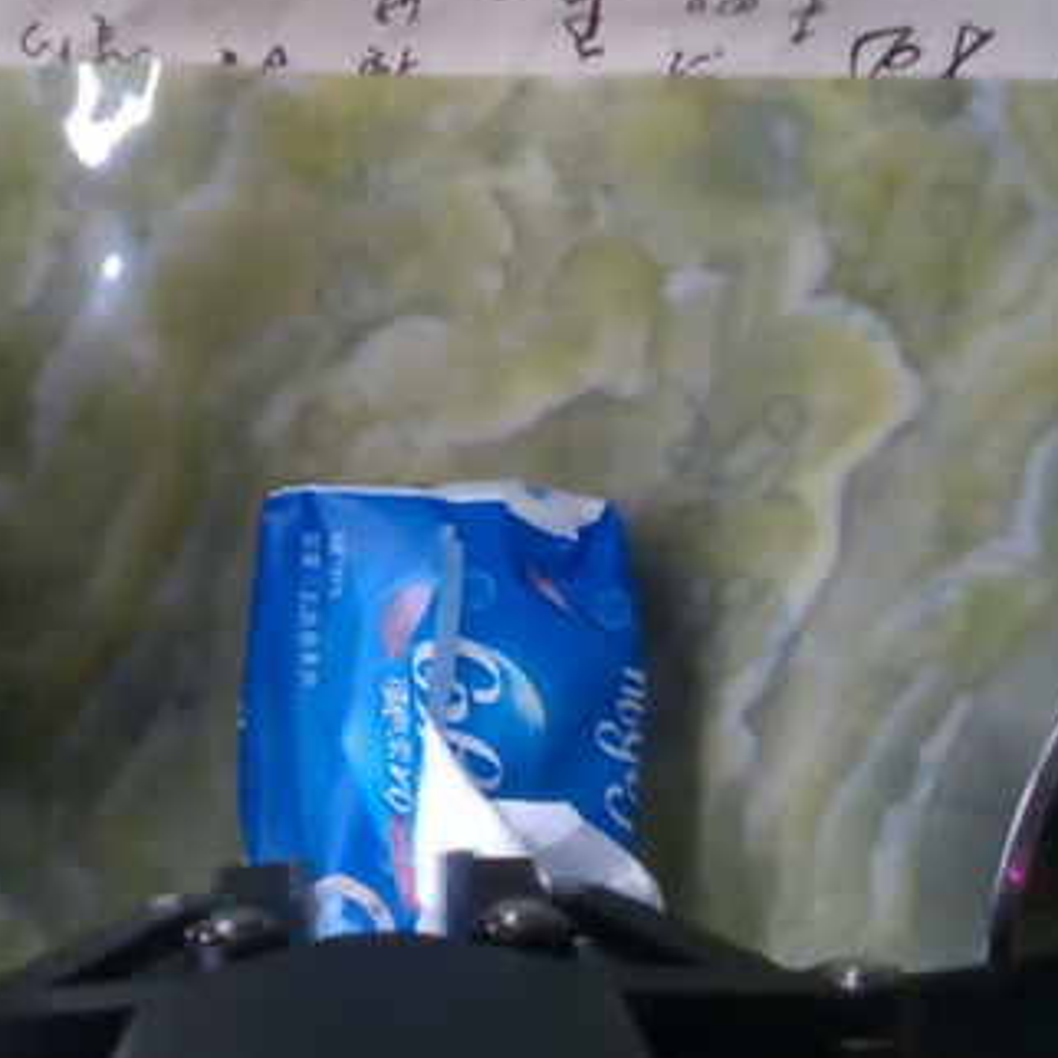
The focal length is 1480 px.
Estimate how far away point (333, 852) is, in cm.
39.1
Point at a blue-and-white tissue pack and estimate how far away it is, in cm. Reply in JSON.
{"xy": [428, 750], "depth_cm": 38.0}
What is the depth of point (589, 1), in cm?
42.7
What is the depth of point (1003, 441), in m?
0.421
